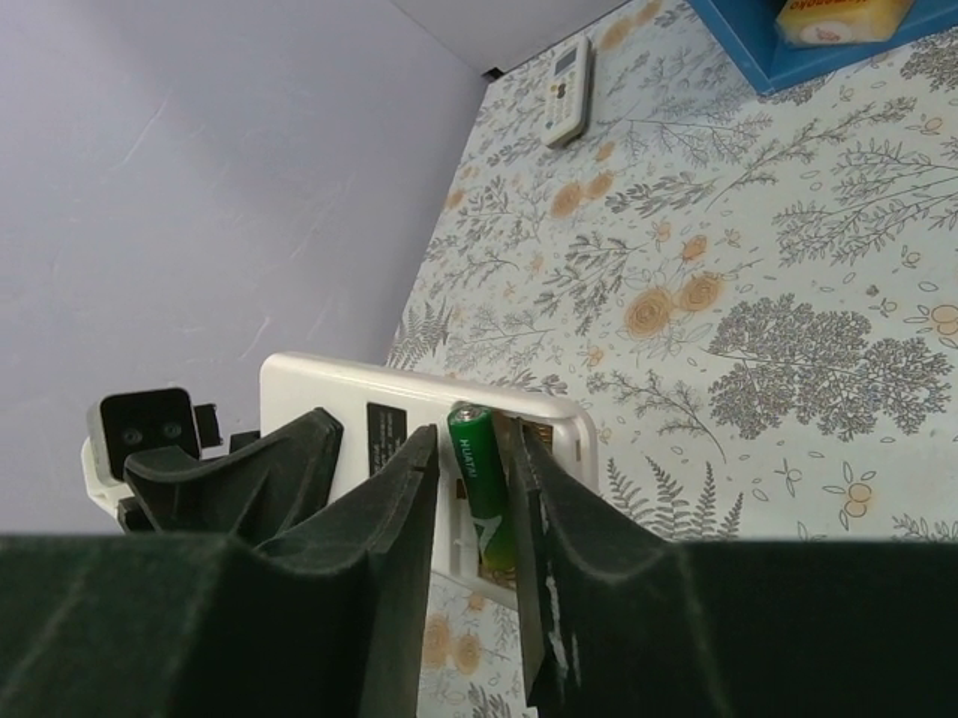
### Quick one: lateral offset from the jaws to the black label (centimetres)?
2.6 to the left

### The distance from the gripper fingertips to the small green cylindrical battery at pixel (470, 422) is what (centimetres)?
1.4

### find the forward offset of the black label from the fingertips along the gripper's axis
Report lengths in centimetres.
1.4

